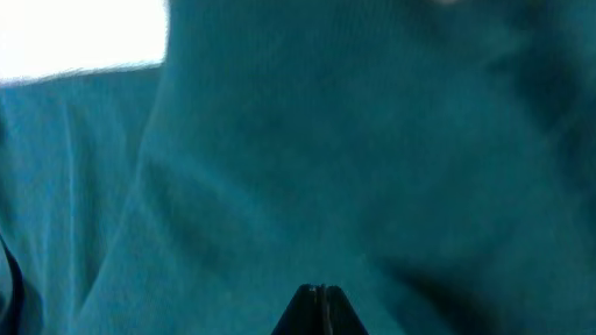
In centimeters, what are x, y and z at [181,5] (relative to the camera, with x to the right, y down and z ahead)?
(-4.2, -5.8, 13.6)

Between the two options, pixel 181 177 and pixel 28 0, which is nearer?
pixel 181 177

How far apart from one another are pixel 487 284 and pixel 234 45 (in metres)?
0.105

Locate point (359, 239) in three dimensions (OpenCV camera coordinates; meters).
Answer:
(0.018, 0.021, 0.113)

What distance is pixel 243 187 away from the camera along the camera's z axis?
0.130 metres

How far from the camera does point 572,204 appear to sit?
8.5cm

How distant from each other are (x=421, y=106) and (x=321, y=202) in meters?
0.042

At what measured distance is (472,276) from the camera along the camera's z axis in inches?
3.85

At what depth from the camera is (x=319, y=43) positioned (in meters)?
0.112

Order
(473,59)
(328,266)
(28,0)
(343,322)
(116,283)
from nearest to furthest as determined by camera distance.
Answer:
(343,322) < (473,59) < (328,266) < (116,283) < (28,0)

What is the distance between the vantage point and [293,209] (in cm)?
12.3

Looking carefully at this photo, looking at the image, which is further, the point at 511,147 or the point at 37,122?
the point at 37,122

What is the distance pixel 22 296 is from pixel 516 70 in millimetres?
279

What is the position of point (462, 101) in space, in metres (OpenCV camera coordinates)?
(0.042, -0.017, 0.094)

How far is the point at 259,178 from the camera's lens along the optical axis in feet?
0.418

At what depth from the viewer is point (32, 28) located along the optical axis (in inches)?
8.14

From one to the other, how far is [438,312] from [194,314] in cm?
9.5

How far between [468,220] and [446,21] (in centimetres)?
5.2

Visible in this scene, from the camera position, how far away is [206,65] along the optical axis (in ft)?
0.435

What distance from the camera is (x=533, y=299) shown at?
9.1 cm

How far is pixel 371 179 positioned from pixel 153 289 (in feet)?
0.344

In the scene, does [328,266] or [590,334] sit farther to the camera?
[328,266]

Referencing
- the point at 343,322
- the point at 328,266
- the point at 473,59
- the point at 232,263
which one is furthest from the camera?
the point at 232,263
